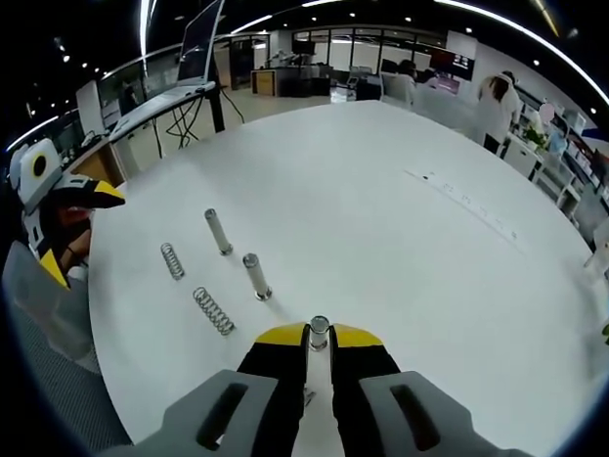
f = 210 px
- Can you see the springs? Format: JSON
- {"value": true}
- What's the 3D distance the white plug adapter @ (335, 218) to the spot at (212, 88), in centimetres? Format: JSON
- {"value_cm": null}
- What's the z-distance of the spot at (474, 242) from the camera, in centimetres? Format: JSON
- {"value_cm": 22.8}
